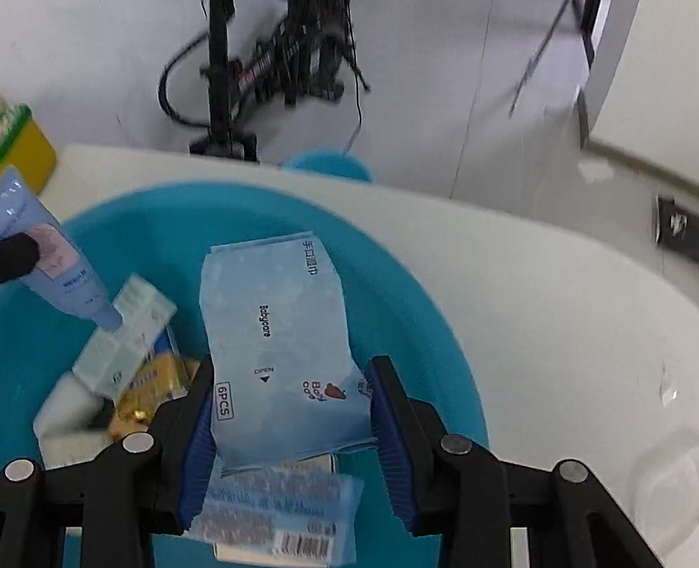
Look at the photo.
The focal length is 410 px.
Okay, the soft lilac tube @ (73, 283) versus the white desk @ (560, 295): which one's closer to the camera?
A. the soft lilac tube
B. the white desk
A.

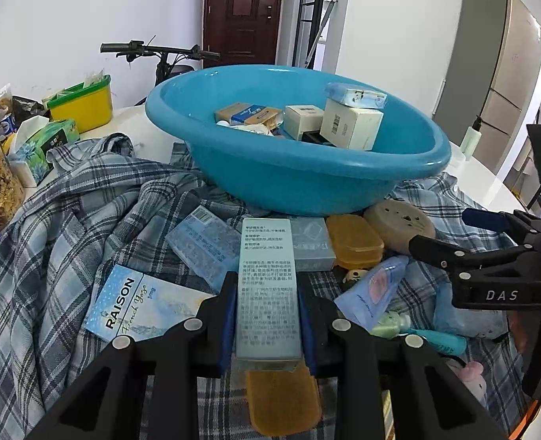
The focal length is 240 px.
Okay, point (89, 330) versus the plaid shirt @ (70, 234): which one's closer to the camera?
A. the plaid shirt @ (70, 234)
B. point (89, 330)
B.

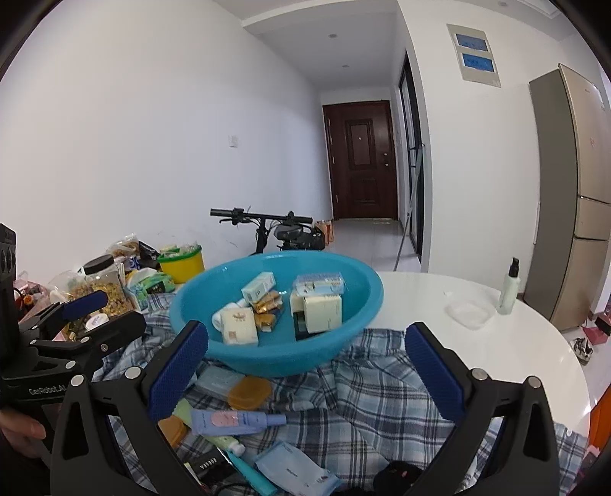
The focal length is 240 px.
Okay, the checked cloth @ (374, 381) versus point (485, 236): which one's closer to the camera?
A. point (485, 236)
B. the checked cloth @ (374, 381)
B.

